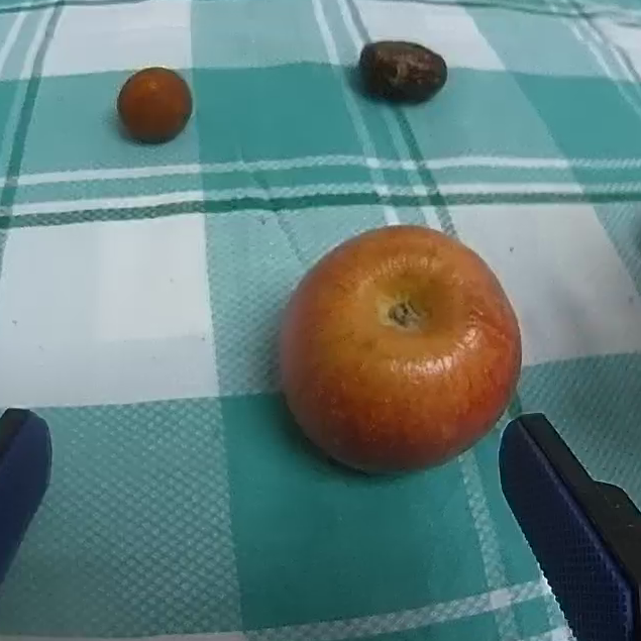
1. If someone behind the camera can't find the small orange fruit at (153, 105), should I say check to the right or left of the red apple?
left
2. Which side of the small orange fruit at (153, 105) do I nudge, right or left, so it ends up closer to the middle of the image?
left
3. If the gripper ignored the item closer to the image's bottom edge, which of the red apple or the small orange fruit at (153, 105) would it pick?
the small orange fruit
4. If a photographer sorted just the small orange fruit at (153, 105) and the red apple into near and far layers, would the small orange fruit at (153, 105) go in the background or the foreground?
the background
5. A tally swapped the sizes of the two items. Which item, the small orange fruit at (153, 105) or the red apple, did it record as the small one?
the red apple
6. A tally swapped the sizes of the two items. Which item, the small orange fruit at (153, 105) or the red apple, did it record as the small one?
the red apple
